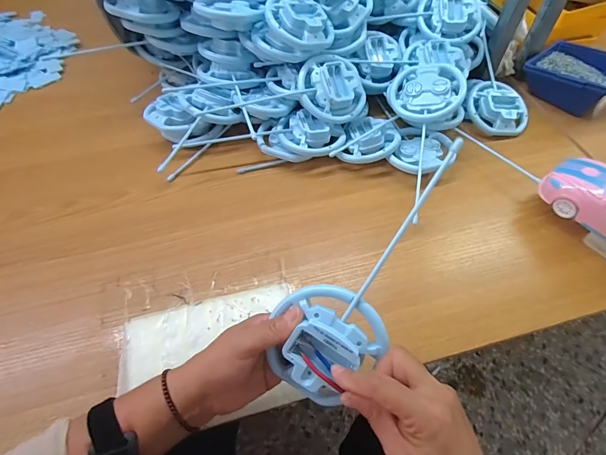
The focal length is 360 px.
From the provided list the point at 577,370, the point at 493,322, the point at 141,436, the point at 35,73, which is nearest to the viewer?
the point at 141,436

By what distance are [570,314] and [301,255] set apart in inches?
12.76

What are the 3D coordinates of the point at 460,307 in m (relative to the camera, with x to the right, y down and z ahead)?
(0.189, 0.096, 0.435)

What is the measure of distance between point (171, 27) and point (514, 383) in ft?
4.146

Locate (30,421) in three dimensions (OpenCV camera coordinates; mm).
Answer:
(-284, 202, 379)

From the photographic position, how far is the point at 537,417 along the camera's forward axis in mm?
1034

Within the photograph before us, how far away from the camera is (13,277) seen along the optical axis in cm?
48.9

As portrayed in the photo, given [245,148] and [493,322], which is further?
[245,148]

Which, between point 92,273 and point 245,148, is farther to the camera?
point 245,148

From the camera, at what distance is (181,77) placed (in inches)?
27.10

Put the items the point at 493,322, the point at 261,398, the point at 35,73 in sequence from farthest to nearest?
the point at 35,73 > the point at 493,322 > the point at 261,398

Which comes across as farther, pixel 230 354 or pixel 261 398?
pixel 261 398

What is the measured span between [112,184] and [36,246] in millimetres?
135

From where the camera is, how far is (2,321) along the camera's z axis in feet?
1.484

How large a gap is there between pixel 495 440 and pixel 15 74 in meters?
1.480

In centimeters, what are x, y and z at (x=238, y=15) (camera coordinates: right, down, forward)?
(-9.2, -30.3, 52.1)

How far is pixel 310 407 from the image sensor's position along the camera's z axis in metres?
1.076

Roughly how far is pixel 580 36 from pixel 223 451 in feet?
3.165

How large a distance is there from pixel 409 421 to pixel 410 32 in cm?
61.7

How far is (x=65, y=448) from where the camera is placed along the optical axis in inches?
11.45

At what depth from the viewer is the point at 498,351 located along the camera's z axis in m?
1.135

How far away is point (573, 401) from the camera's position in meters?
1.047

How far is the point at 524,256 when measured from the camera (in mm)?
470
